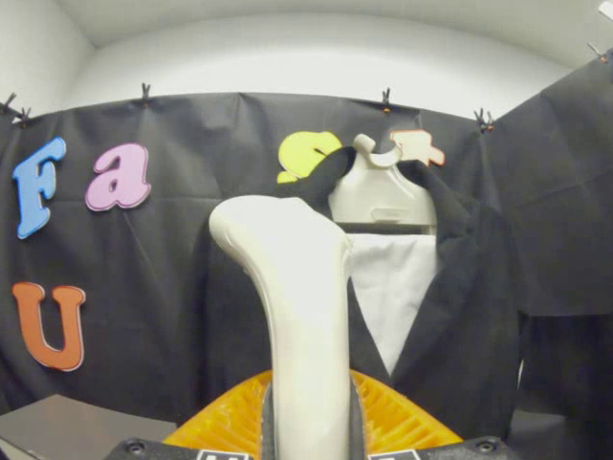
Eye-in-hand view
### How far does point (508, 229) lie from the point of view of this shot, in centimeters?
34.6

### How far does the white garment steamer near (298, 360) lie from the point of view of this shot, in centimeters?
10.8

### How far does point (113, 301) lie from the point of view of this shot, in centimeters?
69.8

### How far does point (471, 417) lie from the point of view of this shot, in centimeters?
23.7

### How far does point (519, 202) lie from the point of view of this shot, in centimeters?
78.9

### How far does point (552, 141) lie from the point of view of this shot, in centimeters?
63.1

